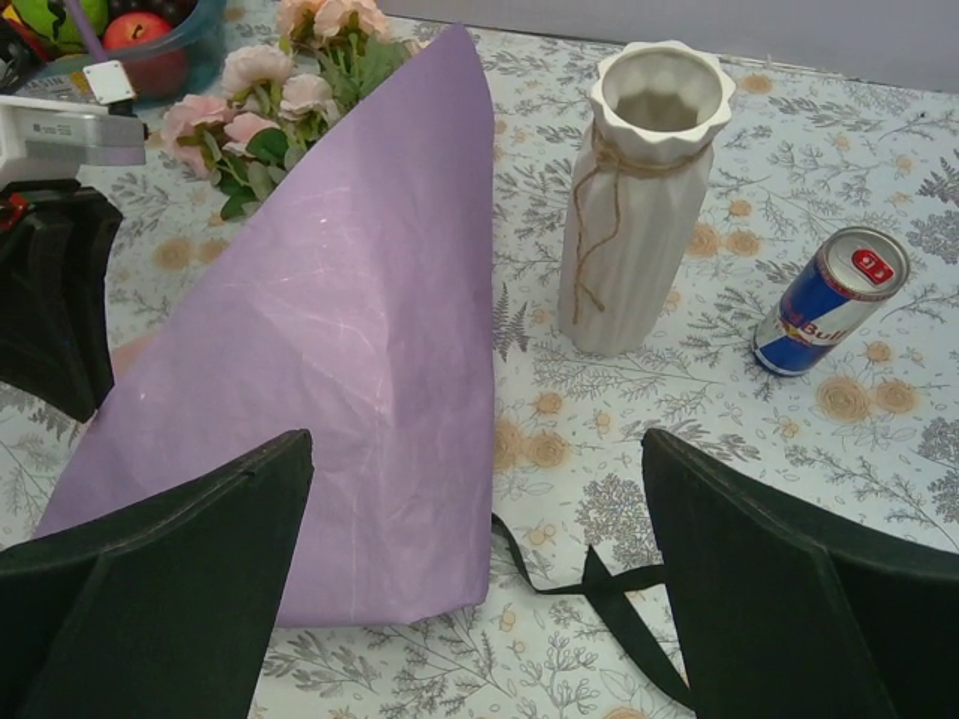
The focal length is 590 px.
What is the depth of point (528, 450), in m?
0.465
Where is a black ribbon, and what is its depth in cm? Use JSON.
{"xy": [604, 590], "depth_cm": 41.8}
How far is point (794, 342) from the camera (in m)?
0.425
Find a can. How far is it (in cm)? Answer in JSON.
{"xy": [857, 270], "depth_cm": 36.1}
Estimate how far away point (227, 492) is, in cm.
10.0
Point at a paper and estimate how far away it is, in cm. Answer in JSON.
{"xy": [340, 321], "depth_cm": 36.7}
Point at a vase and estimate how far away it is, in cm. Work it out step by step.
Position in the image: (661, 96)
Endpoints: (573, 178), (697, 218)
Size in pixels = sqrt((697 - 573)^2 + (218 - 178)^2) = 130 px
Real size ≈ 7.4 cm
Depth = focal length * real size / size in pixels = 590 * 7.4 / 130 = 33.6 cm
